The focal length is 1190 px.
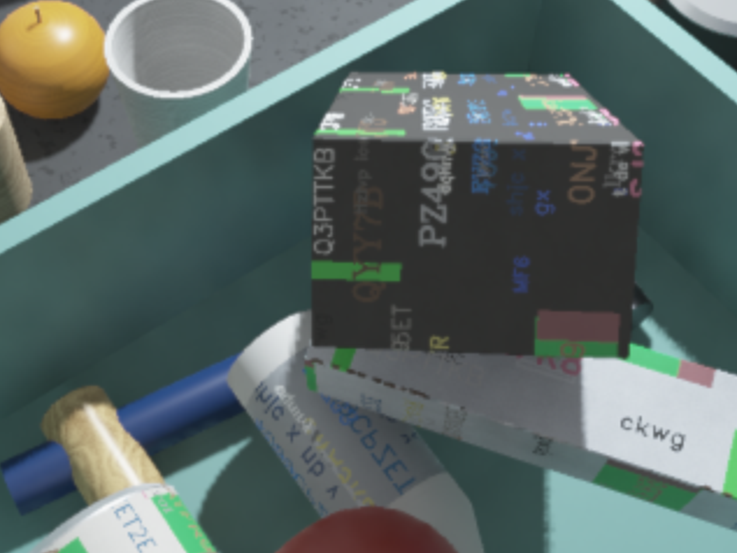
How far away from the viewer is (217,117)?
0.492 meters

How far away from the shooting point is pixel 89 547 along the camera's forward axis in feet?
1.358

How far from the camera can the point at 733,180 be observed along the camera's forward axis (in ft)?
1.748

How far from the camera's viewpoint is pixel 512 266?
1.140 feet

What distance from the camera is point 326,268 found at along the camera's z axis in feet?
1.149

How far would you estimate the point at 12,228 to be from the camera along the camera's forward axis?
1.507 feet
